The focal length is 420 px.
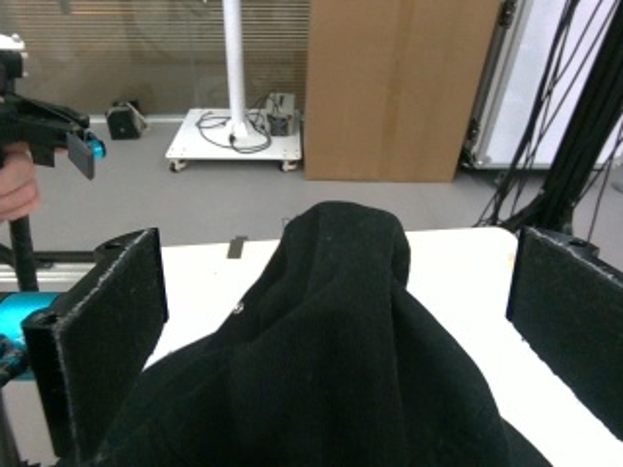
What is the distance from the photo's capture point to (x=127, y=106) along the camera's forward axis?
7.687 feet

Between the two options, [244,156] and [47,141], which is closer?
[47,141]

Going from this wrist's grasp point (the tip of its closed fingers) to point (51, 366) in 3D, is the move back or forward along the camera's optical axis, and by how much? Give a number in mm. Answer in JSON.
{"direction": "back", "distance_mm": 56}

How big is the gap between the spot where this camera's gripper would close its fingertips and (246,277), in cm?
47.0

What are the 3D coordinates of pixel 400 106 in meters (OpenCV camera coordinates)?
(0.397, -0.574, 1.922)

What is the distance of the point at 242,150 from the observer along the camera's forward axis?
6.975 feet

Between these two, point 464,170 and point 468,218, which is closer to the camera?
point 468,218

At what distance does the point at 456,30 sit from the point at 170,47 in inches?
59.80

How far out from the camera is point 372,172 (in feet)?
6.905

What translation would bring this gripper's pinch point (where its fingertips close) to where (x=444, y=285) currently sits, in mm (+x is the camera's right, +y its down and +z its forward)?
(174, 62, 461)

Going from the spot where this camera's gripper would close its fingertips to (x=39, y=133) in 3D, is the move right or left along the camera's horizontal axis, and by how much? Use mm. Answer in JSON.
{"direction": "left", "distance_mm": 227}

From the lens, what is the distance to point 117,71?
238.7cm

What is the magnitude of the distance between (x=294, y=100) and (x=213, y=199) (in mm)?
856

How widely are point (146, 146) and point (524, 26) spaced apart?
189.7cm

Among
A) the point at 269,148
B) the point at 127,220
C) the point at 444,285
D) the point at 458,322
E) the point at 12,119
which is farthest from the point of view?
the point at 269,148

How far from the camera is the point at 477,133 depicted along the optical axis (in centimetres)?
202.5

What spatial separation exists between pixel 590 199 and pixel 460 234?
182.0cm

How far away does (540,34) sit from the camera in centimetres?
175.8

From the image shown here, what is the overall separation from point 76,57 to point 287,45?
1.191m

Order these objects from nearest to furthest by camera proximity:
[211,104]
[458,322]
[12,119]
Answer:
[12,119]
[458,322]
[211,104]

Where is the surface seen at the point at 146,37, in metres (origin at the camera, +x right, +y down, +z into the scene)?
(-0.911, -1.084, 2.291)

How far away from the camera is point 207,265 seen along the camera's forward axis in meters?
0.595

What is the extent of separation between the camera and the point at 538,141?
1.148m

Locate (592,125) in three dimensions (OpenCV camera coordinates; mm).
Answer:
(791, -304, 1221)

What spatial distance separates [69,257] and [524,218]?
1583 mm

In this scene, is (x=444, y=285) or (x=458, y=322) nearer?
(x=458, y=322)

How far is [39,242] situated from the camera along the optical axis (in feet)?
5.232
